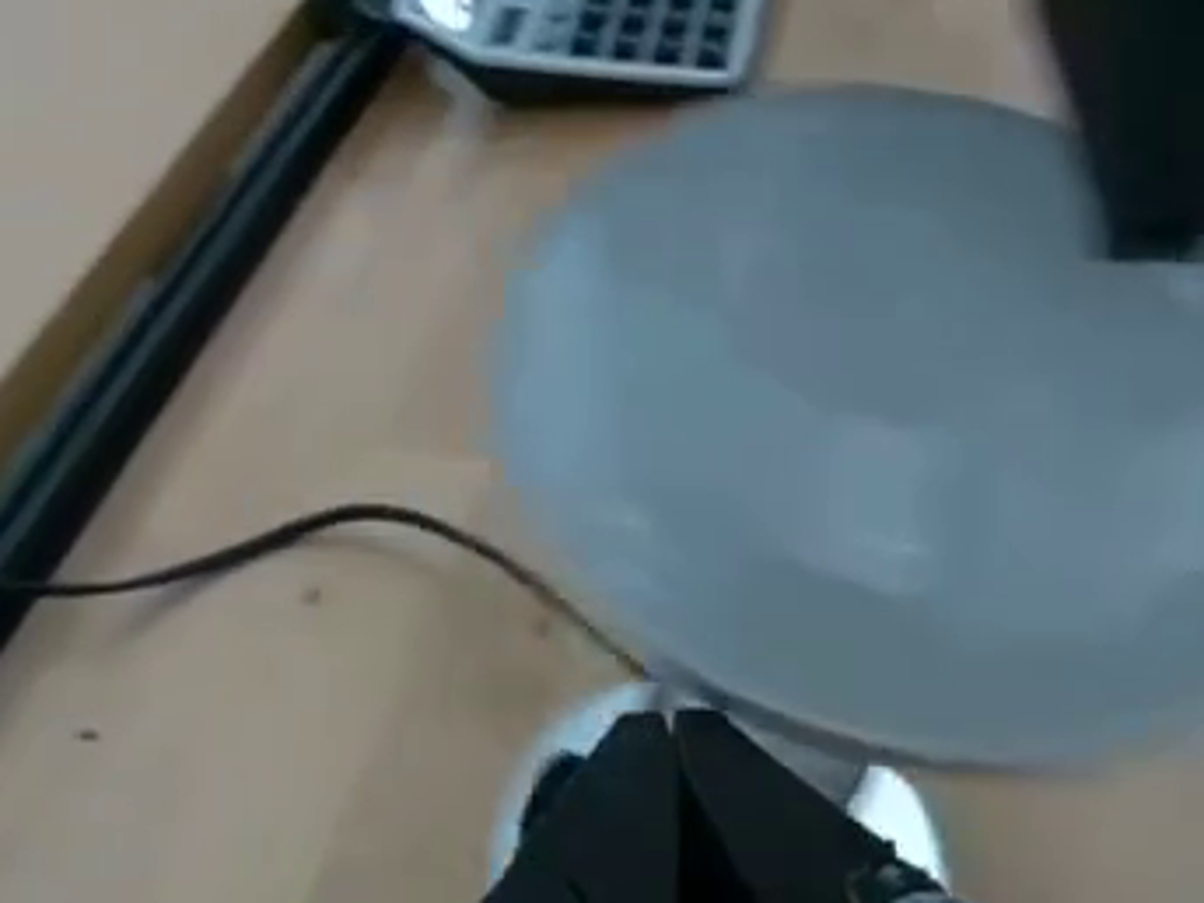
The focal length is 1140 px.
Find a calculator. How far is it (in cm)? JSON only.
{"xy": [572, 12], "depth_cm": 46.6}
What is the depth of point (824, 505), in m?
0.104
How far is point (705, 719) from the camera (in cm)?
10.3
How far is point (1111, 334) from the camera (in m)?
0.110
